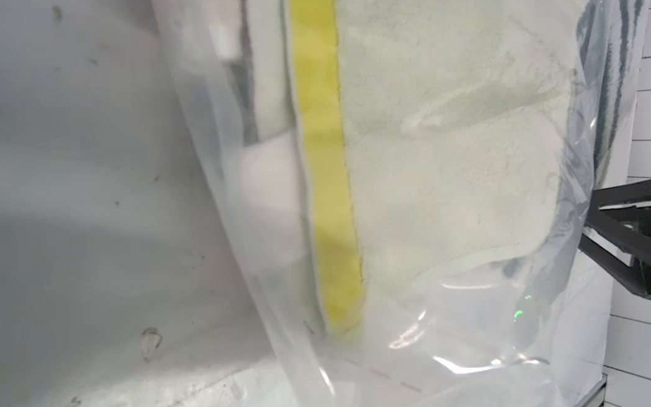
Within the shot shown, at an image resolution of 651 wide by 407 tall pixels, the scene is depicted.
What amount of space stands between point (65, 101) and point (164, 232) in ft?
0.118

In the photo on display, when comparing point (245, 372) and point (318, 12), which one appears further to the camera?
point (245, 372)

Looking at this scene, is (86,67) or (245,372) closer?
(86,67)

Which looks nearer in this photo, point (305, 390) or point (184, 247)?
point (184, 247)

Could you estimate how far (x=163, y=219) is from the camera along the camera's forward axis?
0.121 m

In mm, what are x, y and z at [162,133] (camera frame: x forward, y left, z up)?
(117, 40, 17)

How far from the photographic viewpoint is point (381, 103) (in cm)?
13.0

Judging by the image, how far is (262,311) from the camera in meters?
0.142

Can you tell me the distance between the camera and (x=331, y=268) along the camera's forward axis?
14.3 cm

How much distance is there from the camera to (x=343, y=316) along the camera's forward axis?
0.151m

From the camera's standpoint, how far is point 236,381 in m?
0.142

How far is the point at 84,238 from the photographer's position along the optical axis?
0.109 meters

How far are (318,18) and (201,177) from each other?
0.052 meters

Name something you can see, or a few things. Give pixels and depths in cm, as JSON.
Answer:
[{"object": "folded cream towel", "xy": [434, 73], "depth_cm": 13.8}]

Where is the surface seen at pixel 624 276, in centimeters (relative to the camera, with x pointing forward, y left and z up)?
(27.2, -22.1, -5.1)

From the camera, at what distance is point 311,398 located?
16.0 cm

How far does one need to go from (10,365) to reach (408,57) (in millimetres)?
124
